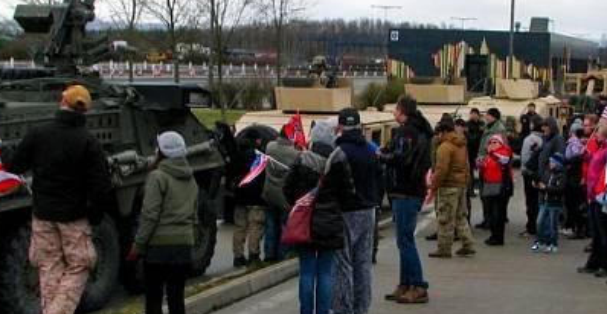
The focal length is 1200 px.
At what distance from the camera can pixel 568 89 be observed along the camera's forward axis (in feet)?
134

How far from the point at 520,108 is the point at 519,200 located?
6.34 m

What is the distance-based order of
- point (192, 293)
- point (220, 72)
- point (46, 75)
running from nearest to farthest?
point (192, 293) → point (46, 75) → point (220, 72)

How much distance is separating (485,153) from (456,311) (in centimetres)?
539

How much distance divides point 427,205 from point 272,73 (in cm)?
2084

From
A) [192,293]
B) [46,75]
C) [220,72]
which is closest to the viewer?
[192,293]

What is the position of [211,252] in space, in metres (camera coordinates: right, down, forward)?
(-1.00, 1.04, 13.02)

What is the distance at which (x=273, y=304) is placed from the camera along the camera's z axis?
11.2 meters

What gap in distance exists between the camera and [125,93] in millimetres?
12108

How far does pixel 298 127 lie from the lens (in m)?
16.6

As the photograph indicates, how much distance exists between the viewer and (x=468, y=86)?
130 feet

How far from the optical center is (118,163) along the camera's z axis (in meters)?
11.3

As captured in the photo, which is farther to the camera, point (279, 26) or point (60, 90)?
point (279, 26)

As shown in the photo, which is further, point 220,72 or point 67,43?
point 220,72

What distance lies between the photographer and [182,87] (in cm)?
1257

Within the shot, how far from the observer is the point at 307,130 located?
61.6 feet

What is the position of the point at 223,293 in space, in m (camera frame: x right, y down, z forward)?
(-0.74, 1.26, 11.03)

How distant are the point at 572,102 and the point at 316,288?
2687 cm

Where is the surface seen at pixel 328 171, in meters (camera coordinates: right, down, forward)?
(0.20, 0.12, 9.53)

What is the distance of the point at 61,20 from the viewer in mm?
13258

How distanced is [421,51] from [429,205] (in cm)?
3419

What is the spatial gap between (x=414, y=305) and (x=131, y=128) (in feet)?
10.9
